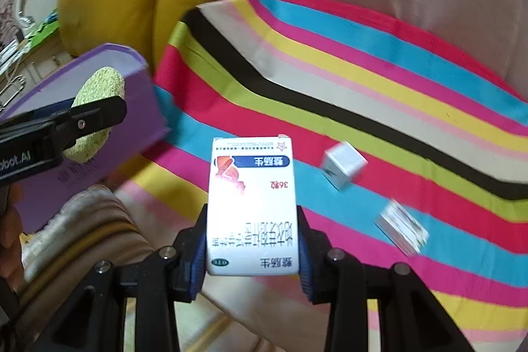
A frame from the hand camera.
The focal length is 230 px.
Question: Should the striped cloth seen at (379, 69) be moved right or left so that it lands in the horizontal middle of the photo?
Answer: Left.

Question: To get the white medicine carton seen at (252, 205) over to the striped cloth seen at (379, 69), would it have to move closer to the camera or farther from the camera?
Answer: Farther.

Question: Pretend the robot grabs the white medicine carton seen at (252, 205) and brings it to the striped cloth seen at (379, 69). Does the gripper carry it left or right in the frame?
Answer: Right.

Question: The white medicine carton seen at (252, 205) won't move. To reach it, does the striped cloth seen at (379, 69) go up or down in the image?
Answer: Down.

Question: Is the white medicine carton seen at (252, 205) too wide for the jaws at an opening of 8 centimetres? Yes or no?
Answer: No.

